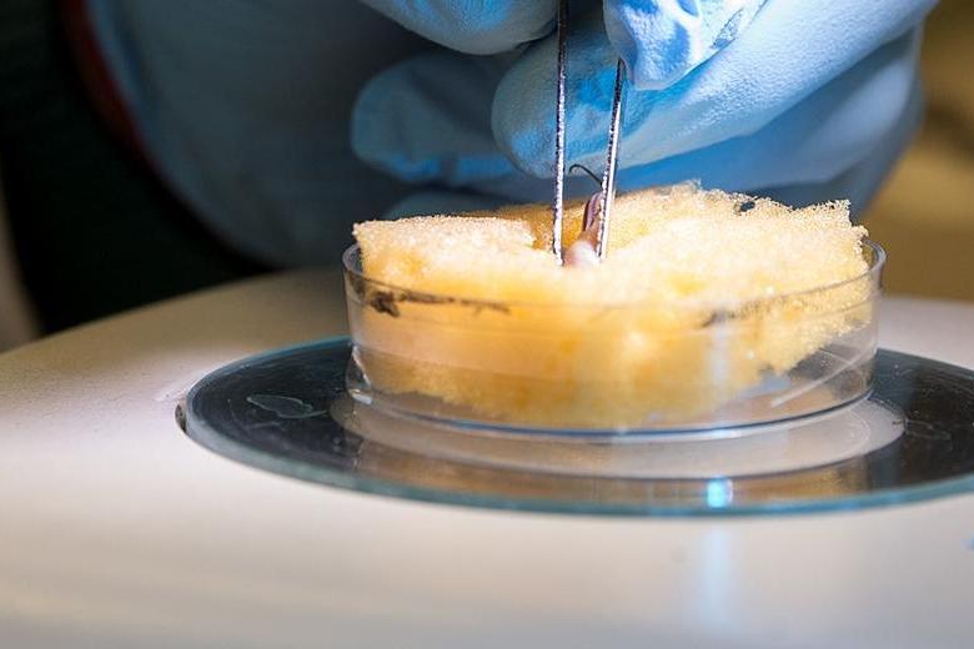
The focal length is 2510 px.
camera proximity the point at (x=783, y=43) vs the clear petri dish: clear petri dish
depth reading for the point at (x=568, y=303) (inches): 10.4
the circular glass plate z distance from camera (inches): 10.4
the point at (x=816, y=381) camera depth (inches): 11.2
dist the circular glass plate seen at (x=638, y=474) to the clear petri dish seen at (x=612, y=360) (inches): 0.5
depth of the point at (x=651, y=428) (inches): 10.8
real distance the point at (x=651, y=428) to the point at (x=816, y=381) (inches): 1.0
